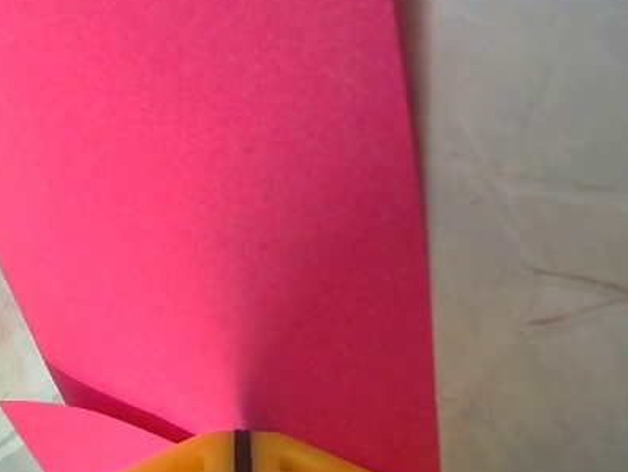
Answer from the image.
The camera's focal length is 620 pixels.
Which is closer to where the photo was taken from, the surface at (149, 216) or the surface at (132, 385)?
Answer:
the surface at (149, 216)
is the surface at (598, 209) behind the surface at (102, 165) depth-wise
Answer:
nope
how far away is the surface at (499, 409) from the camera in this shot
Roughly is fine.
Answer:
It's 61 millimeters away.
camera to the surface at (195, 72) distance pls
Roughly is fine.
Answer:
Close to 67 millimeters.
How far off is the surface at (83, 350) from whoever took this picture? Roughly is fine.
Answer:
I'd estimate 122 millimeters.
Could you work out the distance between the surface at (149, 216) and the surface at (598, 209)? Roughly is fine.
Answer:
Estimated: 57 millimeters.
